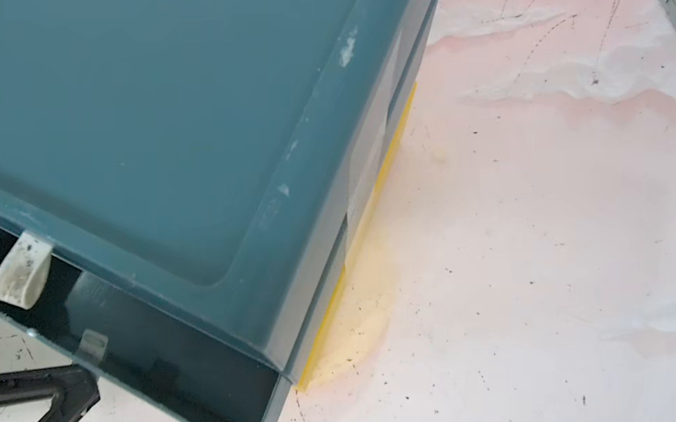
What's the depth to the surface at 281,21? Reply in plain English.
The camera is separated from the surface at 281,21 by 14.5 centimeters.
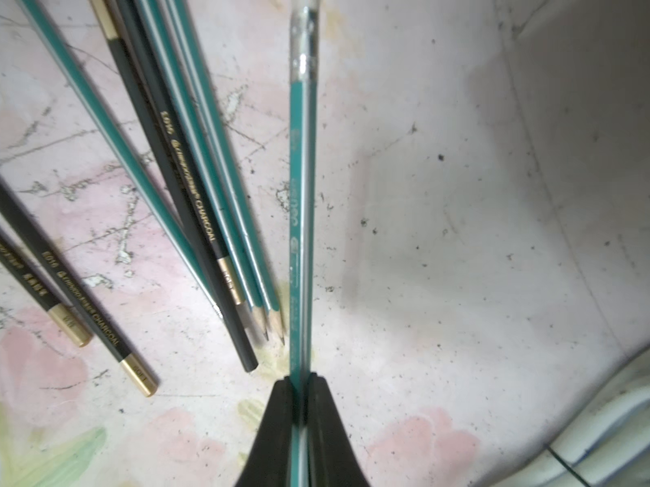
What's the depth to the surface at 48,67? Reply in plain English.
The camera is separated from the surface at 48,67 by 11.2 centimeters.
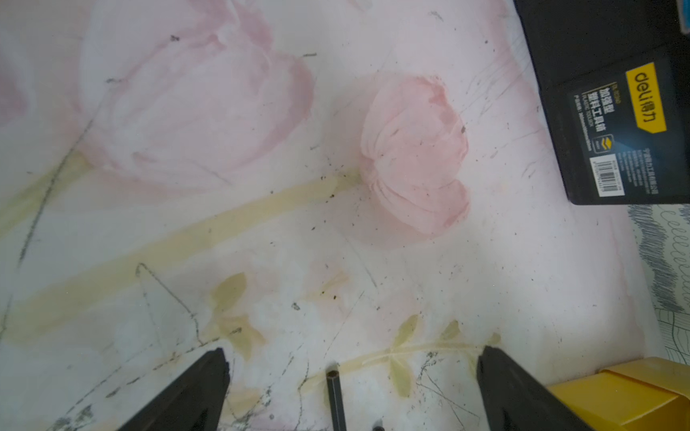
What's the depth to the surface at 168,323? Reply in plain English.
The camera is separated from the surface at 168,323 by 11.7 centimeters.
